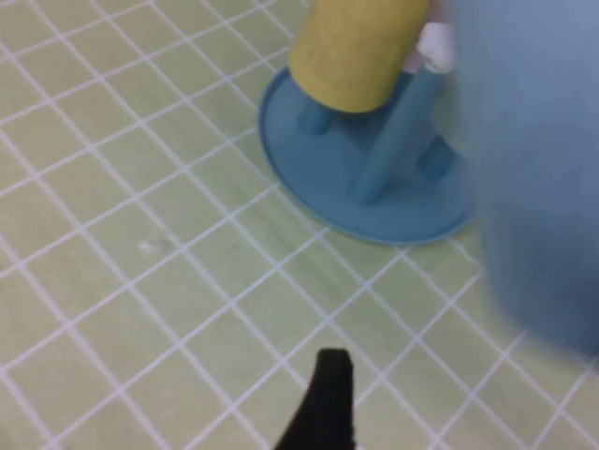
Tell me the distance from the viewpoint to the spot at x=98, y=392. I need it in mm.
Approximately 313 mm.
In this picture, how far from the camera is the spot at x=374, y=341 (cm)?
Approximately 37.2 cm.
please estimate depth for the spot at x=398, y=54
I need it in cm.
Approximately 35.5 cm.
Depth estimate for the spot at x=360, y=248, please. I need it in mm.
Approximately 406 mm.
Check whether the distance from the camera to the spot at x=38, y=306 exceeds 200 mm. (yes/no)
Yes.
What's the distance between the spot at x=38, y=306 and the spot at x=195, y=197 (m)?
Approximately 0.121 m.
